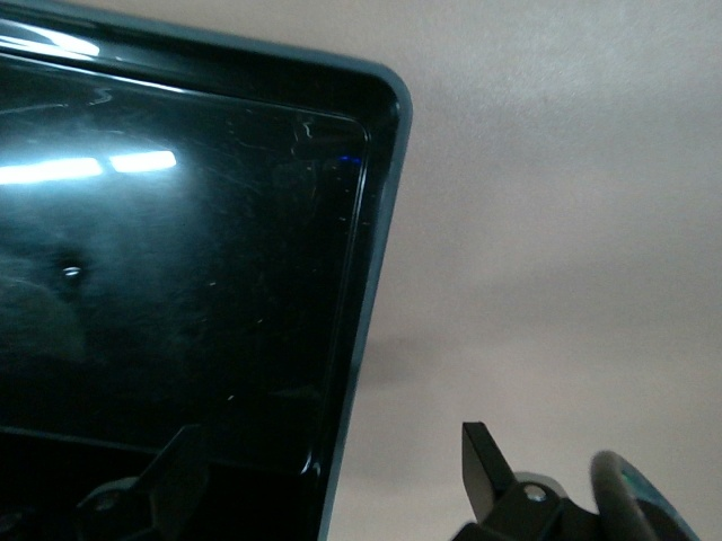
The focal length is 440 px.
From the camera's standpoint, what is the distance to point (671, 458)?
0.284 meters

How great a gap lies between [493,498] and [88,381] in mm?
234

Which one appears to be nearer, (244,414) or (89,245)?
(89,245)

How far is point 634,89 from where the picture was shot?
0.727 ft

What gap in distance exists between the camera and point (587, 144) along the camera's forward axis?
229 mm

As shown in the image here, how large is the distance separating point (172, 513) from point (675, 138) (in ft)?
0.919

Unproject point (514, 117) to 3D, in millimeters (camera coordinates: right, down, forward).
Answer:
(78, -80, 225)

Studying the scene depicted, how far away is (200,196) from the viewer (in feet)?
0.731

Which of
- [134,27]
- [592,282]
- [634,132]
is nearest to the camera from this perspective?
[134,27]

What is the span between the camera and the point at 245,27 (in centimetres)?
21.2

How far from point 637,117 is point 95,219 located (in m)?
0.287

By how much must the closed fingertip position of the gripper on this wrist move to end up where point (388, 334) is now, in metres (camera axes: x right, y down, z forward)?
(0.025, -0.023, 0.094)

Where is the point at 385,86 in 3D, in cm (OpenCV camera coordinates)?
(1.0, -9.1, 21.3)

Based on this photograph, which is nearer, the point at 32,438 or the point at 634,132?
the point at 634,132

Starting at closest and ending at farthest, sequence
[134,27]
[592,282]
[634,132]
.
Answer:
[134,27]
[634,132]
[592,282]

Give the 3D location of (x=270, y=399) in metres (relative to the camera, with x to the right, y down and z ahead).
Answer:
(-0.055, 0.075, 0.255)

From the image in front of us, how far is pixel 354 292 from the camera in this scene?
0.240m

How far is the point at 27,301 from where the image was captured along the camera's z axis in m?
0.235

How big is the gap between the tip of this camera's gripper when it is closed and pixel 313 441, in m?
0.111

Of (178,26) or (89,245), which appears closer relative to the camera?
(178,26)

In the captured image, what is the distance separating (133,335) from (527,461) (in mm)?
254

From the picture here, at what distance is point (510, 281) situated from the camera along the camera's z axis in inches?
9.84

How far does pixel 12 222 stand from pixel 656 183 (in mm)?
341

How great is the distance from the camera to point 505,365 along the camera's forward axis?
0.868 feet

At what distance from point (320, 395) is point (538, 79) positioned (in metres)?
0.208

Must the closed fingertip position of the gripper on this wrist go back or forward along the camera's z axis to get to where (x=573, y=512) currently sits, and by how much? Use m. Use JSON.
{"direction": "back", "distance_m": 0.062}

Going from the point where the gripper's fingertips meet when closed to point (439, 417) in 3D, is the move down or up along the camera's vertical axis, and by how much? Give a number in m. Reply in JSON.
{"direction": "down", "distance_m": 0.032}
